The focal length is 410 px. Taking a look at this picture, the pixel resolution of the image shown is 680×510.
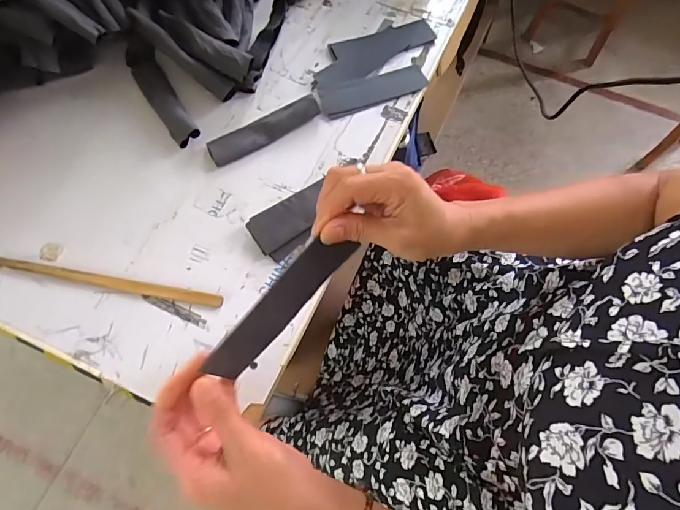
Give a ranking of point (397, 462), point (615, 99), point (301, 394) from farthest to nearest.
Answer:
point (615, 99), point (301, 394), point (397, 462)

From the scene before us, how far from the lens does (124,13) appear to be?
52.4 cm

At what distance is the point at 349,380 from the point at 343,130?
1.590 feet

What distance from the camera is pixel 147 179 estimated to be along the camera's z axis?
0.540m

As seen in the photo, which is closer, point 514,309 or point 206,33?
point 514,309

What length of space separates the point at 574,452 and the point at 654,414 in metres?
0.046

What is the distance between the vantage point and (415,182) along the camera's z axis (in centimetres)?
30.5

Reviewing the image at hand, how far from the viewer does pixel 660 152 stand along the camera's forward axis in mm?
1308

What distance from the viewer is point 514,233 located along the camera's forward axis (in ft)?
1.142

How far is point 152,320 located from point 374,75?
1.396 ft

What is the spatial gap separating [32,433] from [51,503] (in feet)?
0.660

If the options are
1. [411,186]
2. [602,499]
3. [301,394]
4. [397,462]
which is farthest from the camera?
[301,394]

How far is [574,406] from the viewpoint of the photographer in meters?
0.234

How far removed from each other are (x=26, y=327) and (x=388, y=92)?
20.07 inches

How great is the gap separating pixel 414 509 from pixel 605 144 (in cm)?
146.3

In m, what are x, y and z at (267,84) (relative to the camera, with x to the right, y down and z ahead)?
(-0.099, -0.236, 0.581)

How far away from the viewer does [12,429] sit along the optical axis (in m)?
1.162

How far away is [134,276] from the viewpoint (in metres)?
0.479

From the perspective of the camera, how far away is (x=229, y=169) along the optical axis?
0.524m

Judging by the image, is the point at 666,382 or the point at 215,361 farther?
the point at 215,361

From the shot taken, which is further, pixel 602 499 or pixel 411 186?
pixel 411 186

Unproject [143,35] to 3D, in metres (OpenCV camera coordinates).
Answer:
(-0.244, -0.276, 0.539)

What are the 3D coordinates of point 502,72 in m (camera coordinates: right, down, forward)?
(0.619, -0.693, 1.523)
